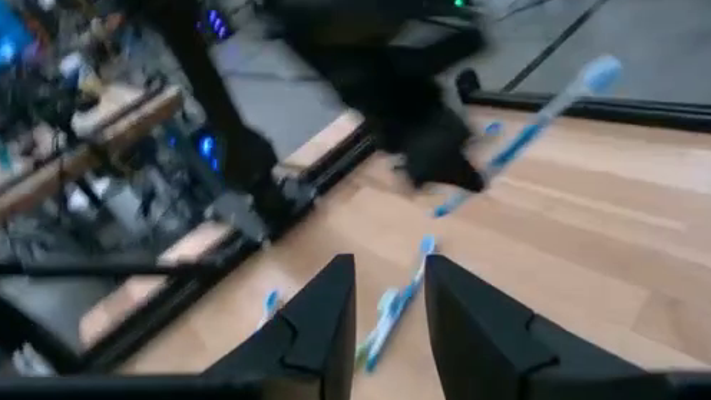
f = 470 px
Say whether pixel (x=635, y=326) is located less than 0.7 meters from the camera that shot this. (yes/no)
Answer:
yes
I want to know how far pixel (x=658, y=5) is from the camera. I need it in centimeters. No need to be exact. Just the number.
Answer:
251
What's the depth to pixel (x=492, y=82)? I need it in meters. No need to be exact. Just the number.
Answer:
2.63
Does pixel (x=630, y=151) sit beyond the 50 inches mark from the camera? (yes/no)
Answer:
no
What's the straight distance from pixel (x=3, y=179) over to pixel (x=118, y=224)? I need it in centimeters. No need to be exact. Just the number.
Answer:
120
